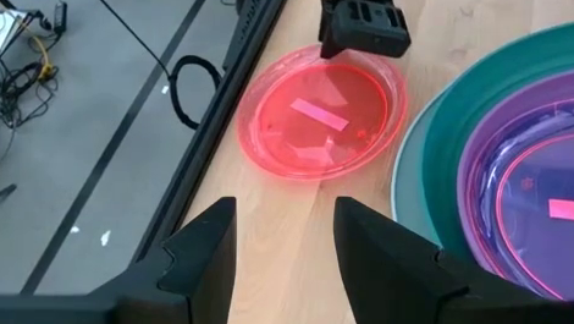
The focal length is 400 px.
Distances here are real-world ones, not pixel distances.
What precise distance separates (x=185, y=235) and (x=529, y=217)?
9.75 inches

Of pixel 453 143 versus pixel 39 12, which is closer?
pixel 453 143

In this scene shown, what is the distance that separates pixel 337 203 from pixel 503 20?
353mm

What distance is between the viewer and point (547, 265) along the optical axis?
0.24 meters

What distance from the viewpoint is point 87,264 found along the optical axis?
57.79 inches

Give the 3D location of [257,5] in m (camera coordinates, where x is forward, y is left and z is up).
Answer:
(0.476, 0.037, 0.191)

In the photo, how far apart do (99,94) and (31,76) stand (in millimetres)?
711

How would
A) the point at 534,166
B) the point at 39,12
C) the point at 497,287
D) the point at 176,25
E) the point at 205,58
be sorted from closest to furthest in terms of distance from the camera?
the point at 497,287 < the point at 534,166 < the point at 205,58 < the point at 176,25 < the point at 39,12

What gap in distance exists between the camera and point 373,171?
1.090 feet

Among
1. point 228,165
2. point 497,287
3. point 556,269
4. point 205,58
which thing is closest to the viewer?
point 497,287

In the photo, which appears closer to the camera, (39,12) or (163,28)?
(163,28)

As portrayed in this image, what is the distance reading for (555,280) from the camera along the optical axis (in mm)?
237

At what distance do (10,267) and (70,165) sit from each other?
1.656 ft

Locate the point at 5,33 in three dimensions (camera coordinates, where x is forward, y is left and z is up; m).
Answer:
(2.482, 1.910, 0.870)

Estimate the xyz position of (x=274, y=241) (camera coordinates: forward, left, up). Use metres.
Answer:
(0.324, 0.011, -0.065)

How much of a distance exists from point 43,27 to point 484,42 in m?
3.10

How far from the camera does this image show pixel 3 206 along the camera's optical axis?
1.79 metres

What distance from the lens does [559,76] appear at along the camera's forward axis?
0.28 m

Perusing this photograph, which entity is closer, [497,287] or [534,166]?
[497,287]

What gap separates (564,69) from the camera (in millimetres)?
299

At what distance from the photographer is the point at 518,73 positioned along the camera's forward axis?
0.31 meters

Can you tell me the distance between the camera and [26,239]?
163.4cm

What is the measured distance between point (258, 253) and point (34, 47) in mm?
2942
